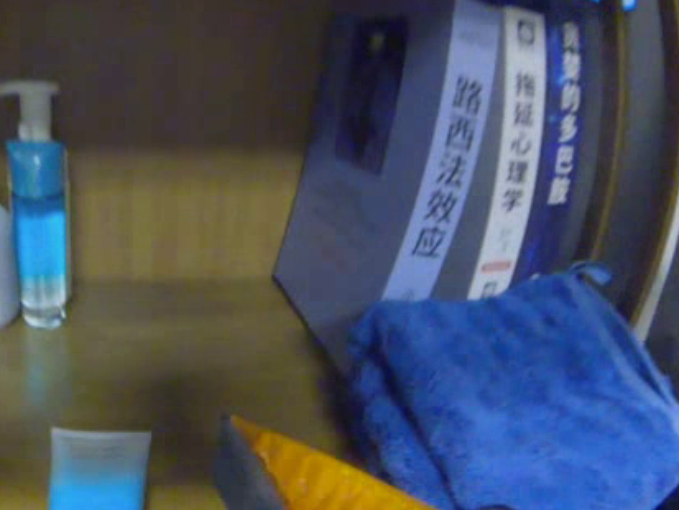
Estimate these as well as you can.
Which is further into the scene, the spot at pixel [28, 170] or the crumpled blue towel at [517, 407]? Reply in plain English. Probably the spot at pixel [28, 170].
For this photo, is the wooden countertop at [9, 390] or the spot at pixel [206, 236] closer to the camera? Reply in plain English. The wooden countertop at [9, 390], by the look of it.
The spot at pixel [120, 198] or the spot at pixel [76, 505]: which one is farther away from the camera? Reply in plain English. The more distant is the spot at pixel [120, 198].
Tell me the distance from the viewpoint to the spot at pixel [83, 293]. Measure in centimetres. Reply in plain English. I'd say 38.0 cm.
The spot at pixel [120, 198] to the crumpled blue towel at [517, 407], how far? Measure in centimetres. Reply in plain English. That's roughly 32.5 cm.
